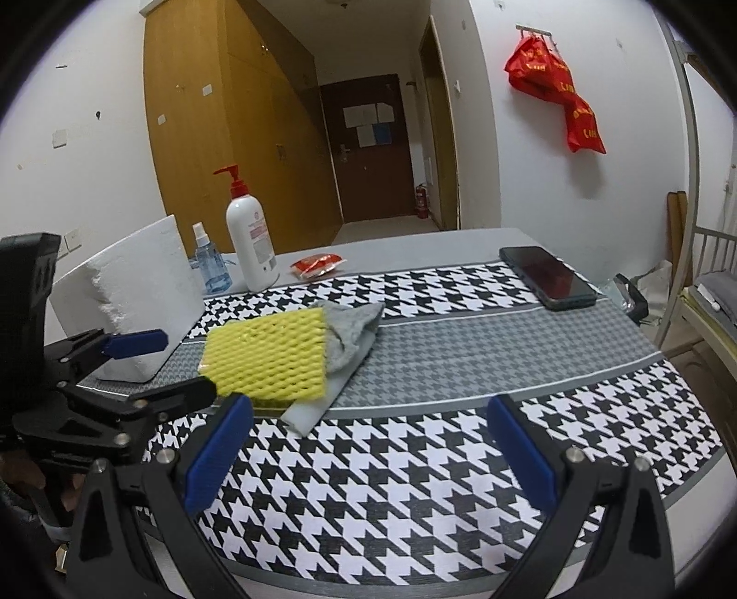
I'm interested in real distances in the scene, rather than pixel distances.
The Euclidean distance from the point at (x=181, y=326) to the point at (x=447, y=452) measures 0.359 m.
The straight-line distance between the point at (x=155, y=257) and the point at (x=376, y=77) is 3.890 m.
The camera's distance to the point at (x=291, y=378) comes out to 0.194 m.
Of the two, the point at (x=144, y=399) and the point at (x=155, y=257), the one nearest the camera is the point at (x=144, y=399).
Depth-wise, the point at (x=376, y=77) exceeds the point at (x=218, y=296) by 2.286 m.
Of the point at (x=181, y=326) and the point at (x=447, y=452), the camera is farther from the point at (x=181, y=326).
